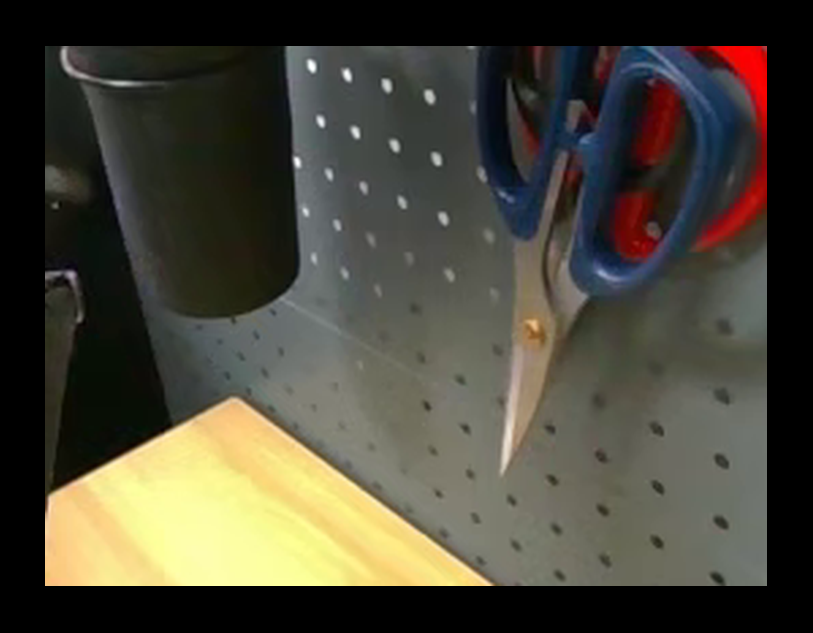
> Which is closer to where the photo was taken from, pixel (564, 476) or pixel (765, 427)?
pixel (765, 427)
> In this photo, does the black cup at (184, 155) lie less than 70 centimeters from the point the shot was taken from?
yes
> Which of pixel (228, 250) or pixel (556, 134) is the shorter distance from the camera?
pixel (556, 134)
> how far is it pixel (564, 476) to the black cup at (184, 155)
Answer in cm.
18.6 centimeters
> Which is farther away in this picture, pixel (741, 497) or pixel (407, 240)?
pixel (407, 240)
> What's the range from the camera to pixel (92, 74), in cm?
34.2 centimeters
